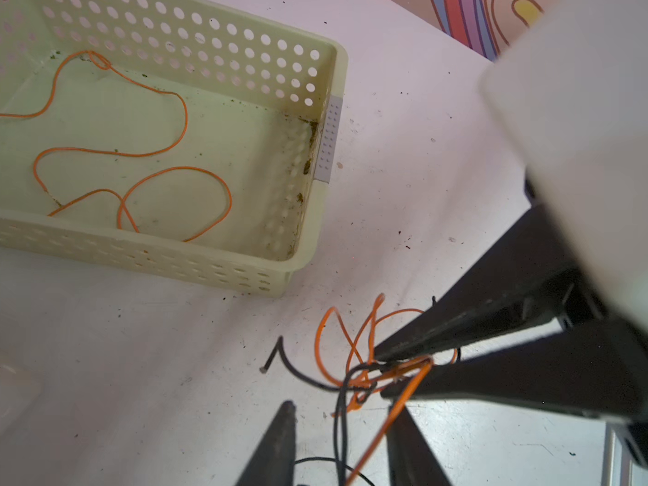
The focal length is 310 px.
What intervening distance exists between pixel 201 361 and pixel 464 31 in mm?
592

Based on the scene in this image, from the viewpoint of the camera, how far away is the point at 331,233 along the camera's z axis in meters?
0.29

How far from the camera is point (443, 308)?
10.4 centimetres

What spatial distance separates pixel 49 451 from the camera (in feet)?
0.64

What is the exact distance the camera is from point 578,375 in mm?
74

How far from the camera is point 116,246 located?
0.20 meters

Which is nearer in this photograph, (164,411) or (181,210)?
(164,411)

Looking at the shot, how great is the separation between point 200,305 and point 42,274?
0.366ft

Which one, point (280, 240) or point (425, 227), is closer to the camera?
point (280, 240)

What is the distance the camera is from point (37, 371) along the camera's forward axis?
0.21m

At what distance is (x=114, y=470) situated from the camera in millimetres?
196

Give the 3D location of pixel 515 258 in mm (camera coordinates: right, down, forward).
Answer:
(59, 4, 91)

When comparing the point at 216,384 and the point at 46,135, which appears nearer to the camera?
the point at 216,384

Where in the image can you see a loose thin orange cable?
(113, 154)

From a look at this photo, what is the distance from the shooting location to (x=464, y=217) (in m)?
0.32

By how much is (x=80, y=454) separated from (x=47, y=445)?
2.0 cm

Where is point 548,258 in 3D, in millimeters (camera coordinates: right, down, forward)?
(64, 4, 84)

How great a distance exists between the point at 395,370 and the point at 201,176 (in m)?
0.24
